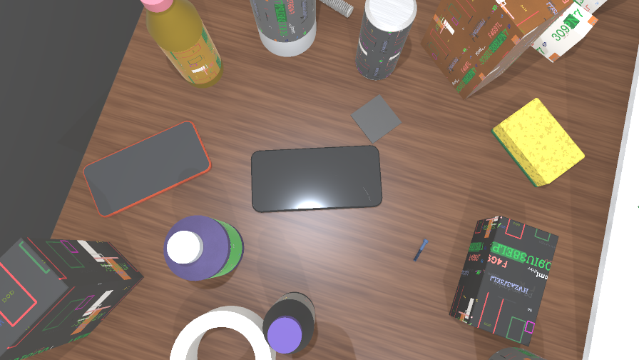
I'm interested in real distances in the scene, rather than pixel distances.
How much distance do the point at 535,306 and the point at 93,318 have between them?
0.477 metres

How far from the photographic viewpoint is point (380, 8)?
0.441 m

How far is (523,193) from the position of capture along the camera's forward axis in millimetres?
545

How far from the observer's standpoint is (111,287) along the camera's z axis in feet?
1.506

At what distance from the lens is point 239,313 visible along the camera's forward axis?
48.1 centimetres

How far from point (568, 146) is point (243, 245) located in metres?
0.407

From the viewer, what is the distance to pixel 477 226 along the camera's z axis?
1.741 feet

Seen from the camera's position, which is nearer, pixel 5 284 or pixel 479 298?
pixel 5 284

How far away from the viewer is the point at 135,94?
22.33 inches

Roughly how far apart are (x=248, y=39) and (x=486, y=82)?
31.0 centimetres

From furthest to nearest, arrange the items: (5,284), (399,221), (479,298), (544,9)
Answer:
(399,221) > (479,298) > (544,9) > (5,284)

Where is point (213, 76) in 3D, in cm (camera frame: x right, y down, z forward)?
(-13.3, -13.0, 55.0)

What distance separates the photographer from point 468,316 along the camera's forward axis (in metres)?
0.457

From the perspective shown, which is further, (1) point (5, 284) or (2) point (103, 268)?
(2) point (103, 268)

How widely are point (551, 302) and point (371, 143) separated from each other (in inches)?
11.33

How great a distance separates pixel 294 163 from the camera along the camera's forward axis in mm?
543

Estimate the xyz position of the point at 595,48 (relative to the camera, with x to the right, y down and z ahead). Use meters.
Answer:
(0.364, -0.172, 0.576)

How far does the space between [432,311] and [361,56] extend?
12.44 inches

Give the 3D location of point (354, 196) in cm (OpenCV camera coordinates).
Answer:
(4.2, 2.0, 53.6)

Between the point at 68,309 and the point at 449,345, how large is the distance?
1.341 ft

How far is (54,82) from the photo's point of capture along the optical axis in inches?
30.04

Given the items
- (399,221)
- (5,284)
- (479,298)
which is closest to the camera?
(5,284)

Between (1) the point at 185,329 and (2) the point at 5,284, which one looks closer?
(2) the point at 5,284
